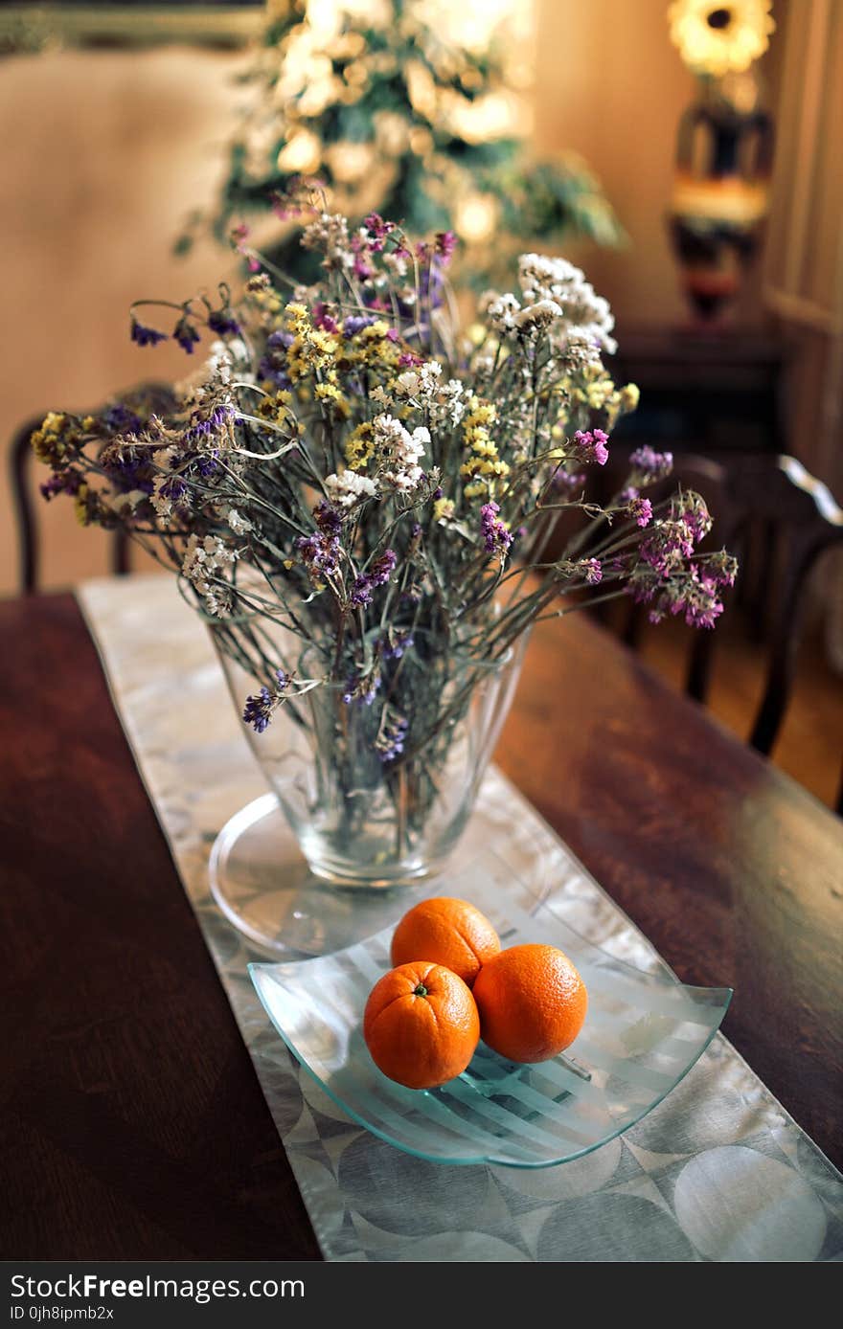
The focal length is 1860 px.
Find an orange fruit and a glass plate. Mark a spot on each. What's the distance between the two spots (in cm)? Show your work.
Orange fruit: pixel (421, 1024), depth ≈ 112.3 cm
Glass plate: pixel (492, 1085), depth ≈ 115.9 cm
Offset in the image plane ≈ 6.3 cm
Depth offset = 115.9 - 112.3 = 3.6 cm
Total distance = sqrt(offset in the image plane^2 + depth offset^2) = sqrt(6.3^2 + 3.6^2) = 7.3 cm
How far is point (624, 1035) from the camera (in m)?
1.196
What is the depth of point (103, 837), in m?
1.476
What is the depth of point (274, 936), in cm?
132.9
